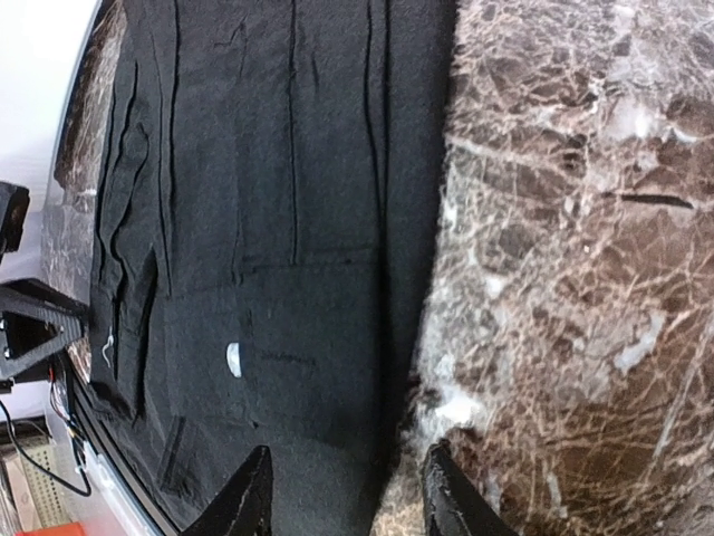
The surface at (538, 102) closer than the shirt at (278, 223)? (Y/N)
Y.
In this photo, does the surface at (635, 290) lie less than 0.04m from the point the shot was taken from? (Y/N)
N.
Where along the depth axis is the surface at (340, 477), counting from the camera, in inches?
4.2in.
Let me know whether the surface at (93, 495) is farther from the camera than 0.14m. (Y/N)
Y.
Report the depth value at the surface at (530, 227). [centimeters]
8.1cm.
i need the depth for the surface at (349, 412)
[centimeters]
10.1cm.
